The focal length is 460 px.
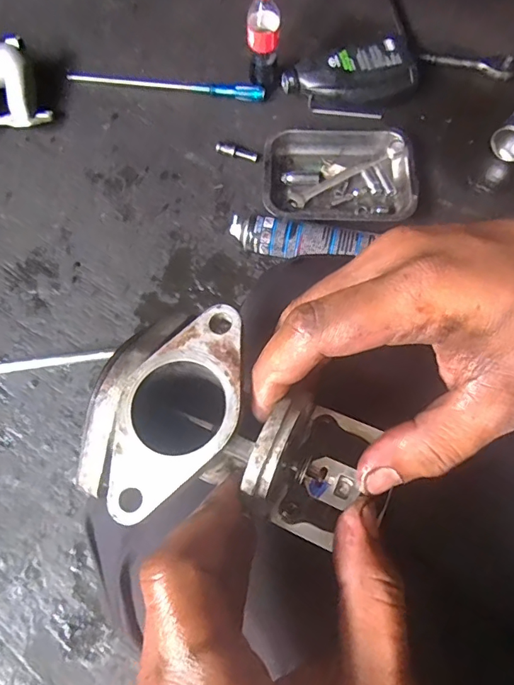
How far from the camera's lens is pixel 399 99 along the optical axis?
0.84 metres

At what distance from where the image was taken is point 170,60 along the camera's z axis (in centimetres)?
96.7

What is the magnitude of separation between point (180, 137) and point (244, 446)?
0.81 m

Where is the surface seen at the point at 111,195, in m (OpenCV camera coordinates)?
(-0.264, -0.267, 0.844)

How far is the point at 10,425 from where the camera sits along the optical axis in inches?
28.95

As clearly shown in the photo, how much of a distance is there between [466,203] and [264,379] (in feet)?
2.54

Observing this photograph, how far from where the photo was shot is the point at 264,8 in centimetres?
77.3

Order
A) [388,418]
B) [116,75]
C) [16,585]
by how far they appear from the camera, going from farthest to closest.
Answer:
[116,75], [16,585], [388,418]

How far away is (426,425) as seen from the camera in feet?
0.60

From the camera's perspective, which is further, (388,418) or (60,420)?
(60,420)

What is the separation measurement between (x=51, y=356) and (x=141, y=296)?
173 millimetres

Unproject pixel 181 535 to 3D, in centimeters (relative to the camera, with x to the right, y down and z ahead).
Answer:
(-2.6, 6.6, 16.0)

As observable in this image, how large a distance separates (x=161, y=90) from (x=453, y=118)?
546 mm

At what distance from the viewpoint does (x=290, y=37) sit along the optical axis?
3.159 ft

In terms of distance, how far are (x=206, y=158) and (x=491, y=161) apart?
1.670ft

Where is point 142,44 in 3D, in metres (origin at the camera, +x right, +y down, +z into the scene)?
(-0.238, -0.621, 0.968)

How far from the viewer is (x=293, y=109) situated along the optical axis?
876 millimetres

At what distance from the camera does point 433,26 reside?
961mm

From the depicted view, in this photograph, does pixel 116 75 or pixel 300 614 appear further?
pixel 116 75

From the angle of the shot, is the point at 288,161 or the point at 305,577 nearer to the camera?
the point at 305,577

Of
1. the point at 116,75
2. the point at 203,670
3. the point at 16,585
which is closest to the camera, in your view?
the point at 203,670

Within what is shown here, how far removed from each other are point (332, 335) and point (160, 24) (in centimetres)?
108.9

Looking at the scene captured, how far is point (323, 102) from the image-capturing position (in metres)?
0.85
